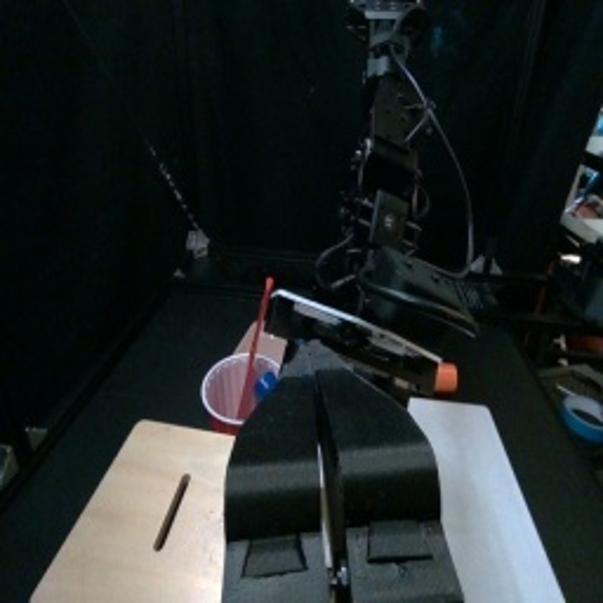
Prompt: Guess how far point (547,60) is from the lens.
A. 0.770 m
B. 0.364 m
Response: A

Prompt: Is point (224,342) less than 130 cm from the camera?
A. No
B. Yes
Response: B

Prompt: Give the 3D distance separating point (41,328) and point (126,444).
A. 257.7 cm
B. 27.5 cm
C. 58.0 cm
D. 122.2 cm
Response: B

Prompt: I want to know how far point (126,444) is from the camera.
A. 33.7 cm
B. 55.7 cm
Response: A

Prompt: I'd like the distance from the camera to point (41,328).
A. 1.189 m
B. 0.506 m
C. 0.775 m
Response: B

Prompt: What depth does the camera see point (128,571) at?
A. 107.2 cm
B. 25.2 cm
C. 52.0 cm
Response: B

